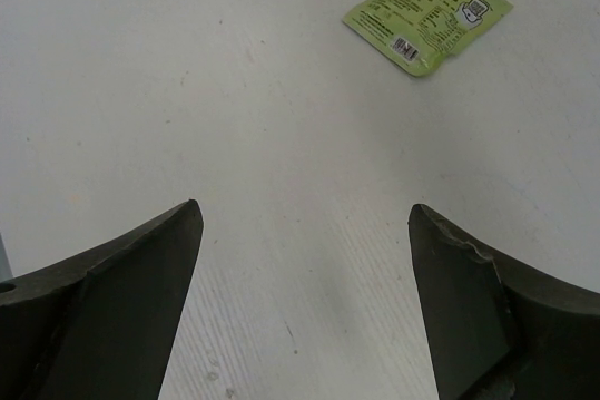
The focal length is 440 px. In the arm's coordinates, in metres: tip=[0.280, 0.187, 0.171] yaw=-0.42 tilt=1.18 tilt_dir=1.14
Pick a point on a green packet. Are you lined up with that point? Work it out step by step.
Green packet: pixel (432, 6)
Spot straight below the gripper: (307, 255)
Offset right in the picture ≈ 0.093 m
Offset up in the picture ≈ 0.189 m
Picture right, in the arm's axes = (cos(yaw), sin(yaw)) = (cos(-0.42), sin(-0.42)) = (0.913, -0.408)
Picture up, in the arm's axes = (-sin(yaw), cos(yaw)) = (0.408, 0.913)
Move = offset right × picture right + offset up × picture up = 0.093 × (0.913, -0.408) + 0.189 × (0.408, 0.913) = (0.162, 0.135) m
Goal = tip + move = (0.280, 0.187) + (0.162, 0.135) = (0.442, 0.322) m
Length of the move = √(0.162² + 0.135²) = 0.211 m
Lined up (within 0.02 m)? 0.211 ≥ 0.02, so no
